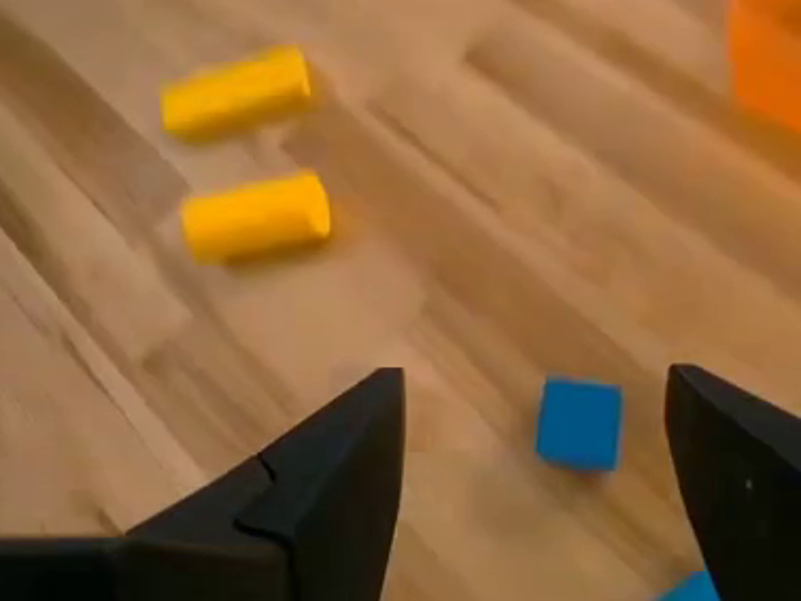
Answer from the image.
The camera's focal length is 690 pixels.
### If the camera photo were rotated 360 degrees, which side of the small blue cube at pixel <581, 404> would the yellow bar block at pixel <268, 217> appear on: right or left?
left

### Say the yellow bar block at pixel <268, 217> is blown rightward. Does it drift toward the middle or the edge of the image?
the middle

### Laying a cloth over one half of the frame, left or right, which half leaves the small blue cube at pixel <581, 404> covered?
right

